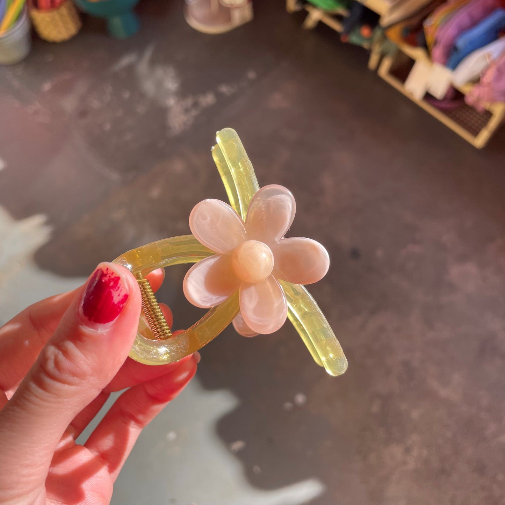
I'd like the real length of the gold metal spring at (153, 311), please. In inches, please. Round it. ~1 inch.
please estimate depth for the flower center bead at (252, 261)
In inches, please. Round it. ~7 inches.
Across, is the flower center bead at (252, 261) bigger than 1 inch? No.
